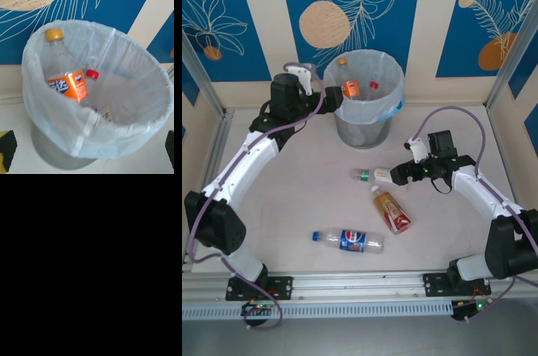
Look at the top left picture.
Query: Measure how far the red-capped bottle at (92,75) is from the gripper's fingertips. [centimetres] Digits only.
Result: 29.9
